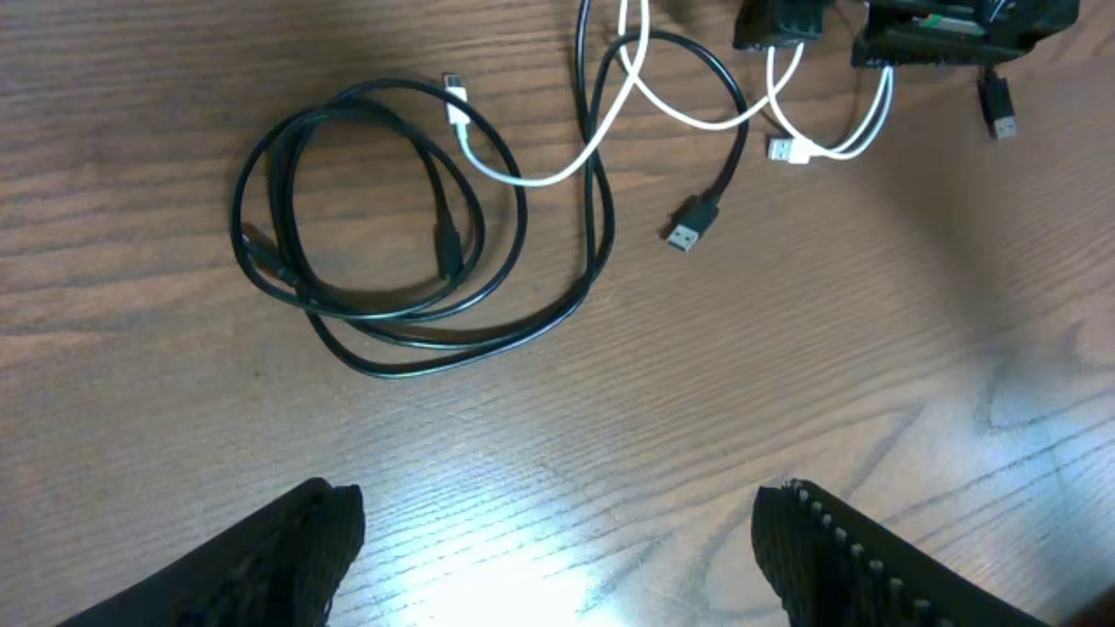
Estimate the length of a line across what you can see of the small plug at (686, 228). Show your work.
True size ≈ 3.1 cm
Opposite edges: (674, 246), (707, 201)
Size in the image = √((707 − 674)² + (246 − 201)²) = 56 px
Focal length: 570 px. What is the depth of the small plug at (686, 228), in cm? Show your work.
Distance from the camera = focal length × true size ÷ size in the image = 570 × 3.1 ÷ 56 = 31.6 cm
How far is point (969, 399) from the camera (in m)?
0.370
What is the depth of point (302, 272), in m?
0.249
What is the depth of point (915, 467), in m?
0.353
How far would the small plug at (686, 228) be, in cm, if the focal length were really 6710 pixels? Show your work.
Distance from the camera = focal length × true size ÷ size in the image = 6710 × 3.1 ÷ 56 = 371.4 cm
